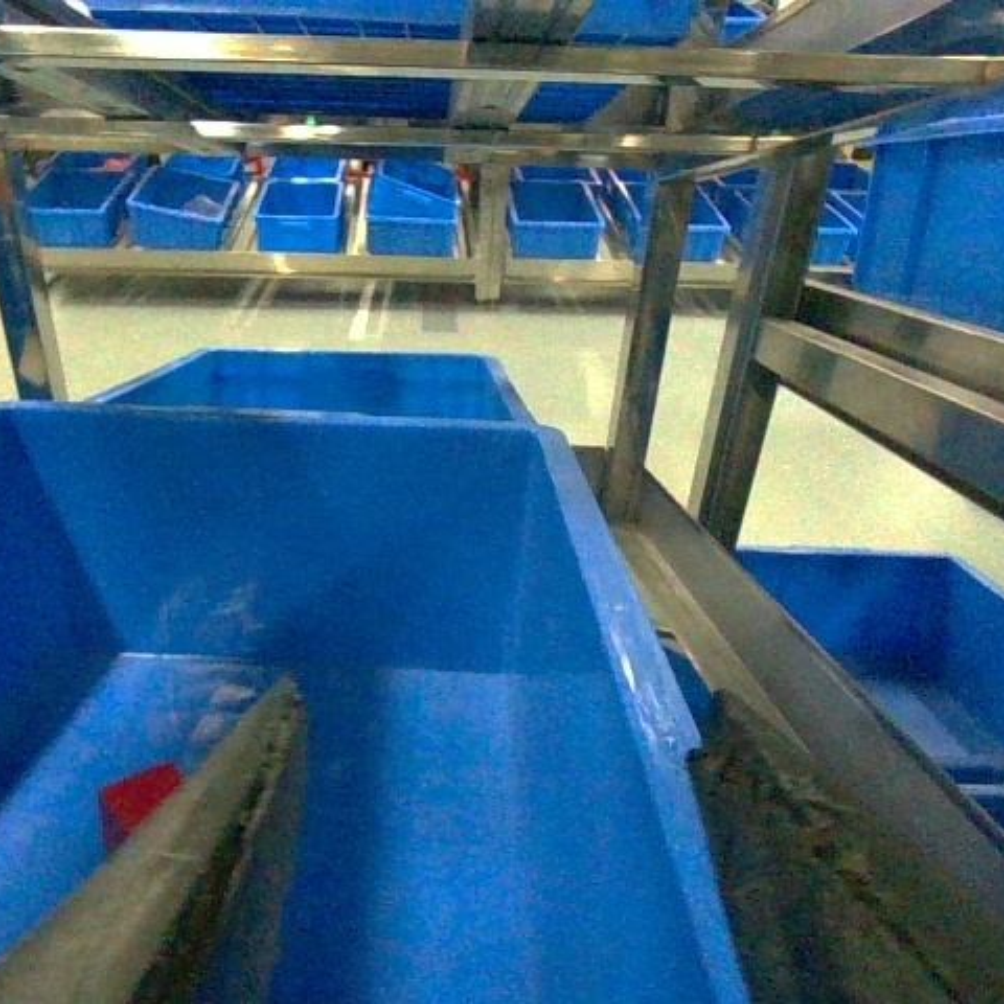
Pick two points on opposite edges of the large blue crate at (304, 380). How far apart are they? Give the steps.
Real span ≈ 33.3 cm
Endpoints: (146, 374), (514, 389)
Apparent span = √((514 − 146)² + (389 − 374)²) = 368 px
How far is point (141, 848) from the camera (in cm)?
7.2
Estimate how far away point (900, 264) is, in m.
0.85
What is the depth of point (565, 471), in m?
0.43
